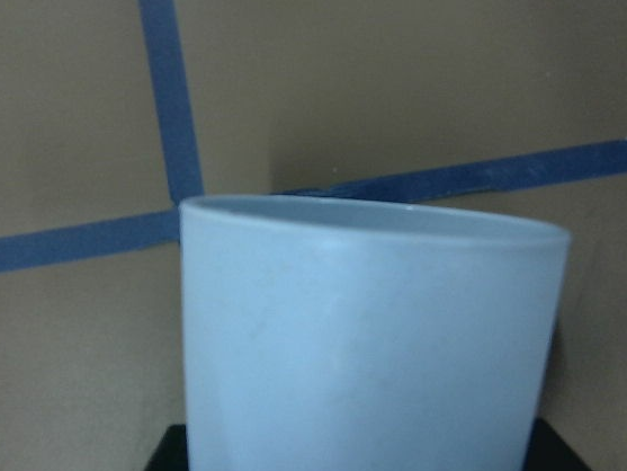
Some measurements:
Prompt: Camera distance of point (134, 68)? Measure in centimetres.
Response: 15.4 centimetres.

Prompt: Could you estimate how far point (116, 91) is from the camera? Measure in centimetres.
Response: 15.5 centimetres.

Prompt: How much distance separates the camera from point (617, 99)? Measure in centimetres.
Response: 15.5 centimetres.

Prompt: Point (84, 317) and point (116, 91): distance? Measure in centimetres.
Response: 6.7 centimetres.

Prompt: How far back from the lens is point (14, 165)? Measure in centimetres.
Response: 15.5 centimetres.

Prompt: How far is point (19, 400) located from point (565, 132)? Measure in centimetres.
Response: 18.2 centimetres.

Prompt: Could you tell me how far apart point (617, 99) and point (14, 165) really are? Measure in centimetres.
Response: 18.0 centimetres.

